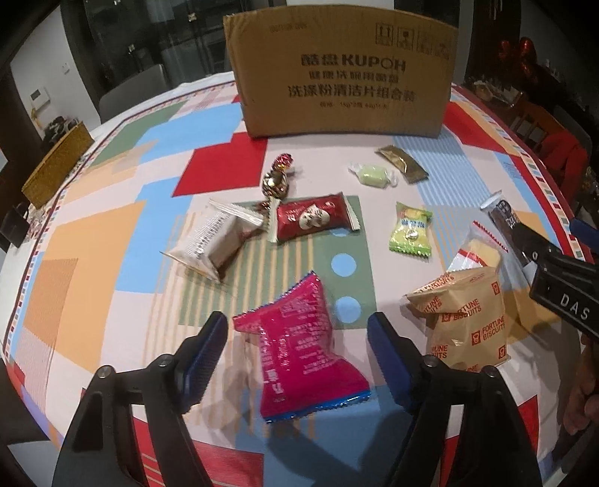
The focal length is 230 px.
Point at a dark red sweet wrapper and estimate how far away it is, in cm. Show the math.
Pixel: (310, 215)
Opposite edges: (269, 221), (355, 213)
Size in the image = sqrt((355 - 269)^2 + (221 - 213)^2) = 86 px
Real size: about 6.2 cm
Depth = focal length * real size / size in the image = 230 * 6.2 / 86 = 16.6 cm
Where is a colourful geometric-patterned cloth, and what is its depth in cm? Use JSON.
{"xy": [100, 296], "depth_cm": 15.6}
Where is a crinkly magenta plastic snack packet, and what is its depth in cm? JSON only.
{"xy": [306, 377], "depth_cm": 9.5}
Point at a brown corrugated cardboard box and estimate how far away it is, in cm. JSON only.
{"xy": [313, 68], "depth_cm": 16.4}
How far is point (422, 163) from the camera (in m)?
0.201
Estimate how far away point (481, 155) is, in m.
0.207
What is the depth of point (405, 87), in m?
0.170
